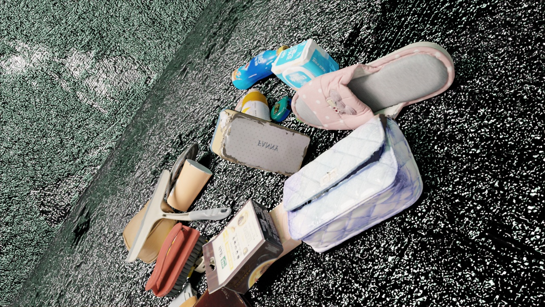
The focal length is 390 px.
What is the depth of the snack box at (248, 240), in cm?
63.3
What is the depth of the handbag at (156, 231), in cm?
102.2
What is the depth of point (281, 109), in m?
0.879
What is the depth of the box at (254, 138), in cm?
69.9
